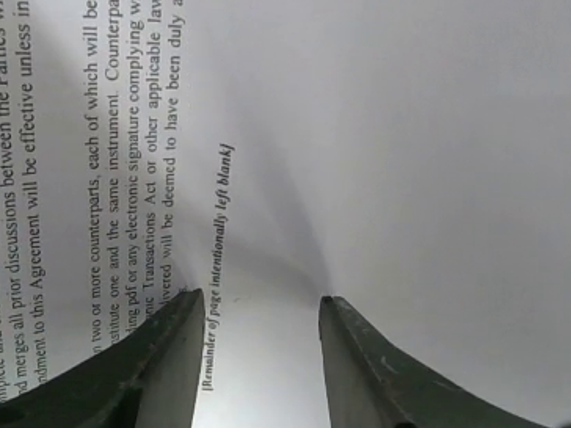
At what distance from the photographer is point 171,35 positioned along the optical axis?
0.403ft

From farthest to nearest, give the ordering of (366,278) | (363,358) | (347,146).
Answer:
(366,278) > (347,146) > (363,358)

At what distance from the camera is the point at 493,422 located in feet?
0.242

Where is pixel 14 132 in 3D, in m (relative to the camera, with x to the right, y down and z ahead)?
(-0.050, -0.015, 0.111)

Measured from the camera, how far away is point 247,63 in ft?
0.439

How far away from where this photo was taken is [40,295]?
12.4cm

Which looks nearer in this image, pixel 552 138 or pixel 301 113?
pixel 301 113

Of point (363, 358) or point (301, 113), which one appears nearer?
point (363, 358)

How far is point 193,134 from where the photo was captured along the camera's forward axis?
133 millimetres

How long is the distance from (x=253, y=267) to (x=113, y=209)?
4.1 centimetres

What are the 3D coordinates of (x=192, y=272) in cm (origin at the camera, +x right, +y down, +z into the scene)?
(-2.2, 1.4, 14.5)

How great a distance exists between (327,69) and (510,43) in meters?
0.054

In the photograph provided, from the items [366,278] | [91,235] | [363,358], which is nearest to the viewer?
[363,358]

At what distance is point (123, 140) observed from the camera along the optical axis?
0.125 m

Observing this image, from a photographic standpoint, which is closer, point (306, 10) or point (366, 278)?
point (306, 10)

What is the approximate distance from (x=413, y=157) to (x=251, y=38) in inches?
2.31

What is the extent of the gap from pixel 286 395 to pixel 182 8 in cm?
11.1

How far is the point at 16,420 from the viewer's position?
0.225 feet

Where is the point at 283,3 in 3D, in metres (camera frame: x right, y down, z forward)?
(-0.001, -0.045, 0.133)

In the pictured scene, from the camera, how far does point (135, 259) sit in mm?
135

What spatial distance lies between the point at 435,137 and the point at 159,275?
0.082 metres

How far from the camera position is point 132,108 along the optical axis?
4.86 inches
